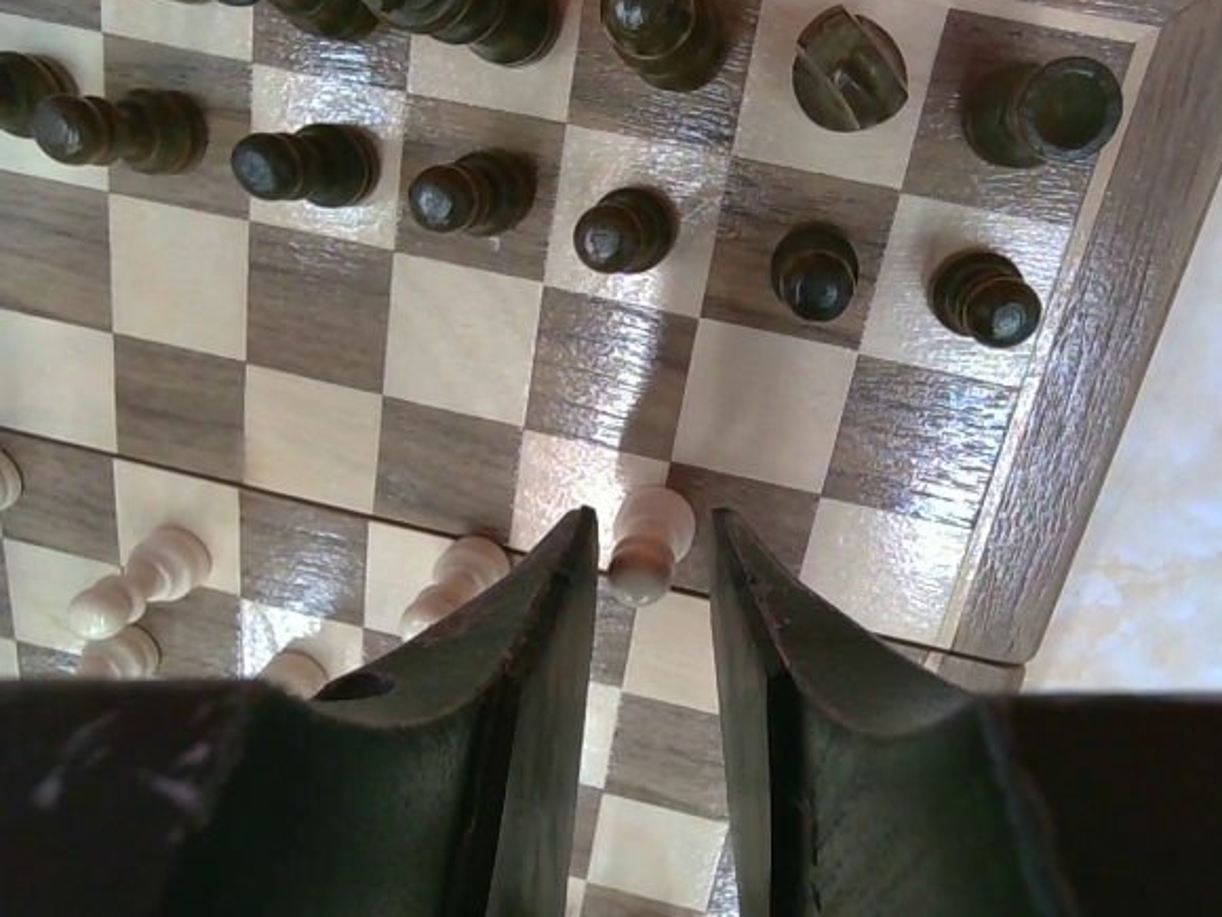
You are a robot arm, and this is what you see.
Reading the picture as a north-up map, is the pale pawn at pixel x=171, y=563 further north than the dark pawn at pixel x=325, y=167? no
If you covered the half of the photo that doesn't show the dark pawn at pixel x=325, y=167, which half would stay visible, right or left? left
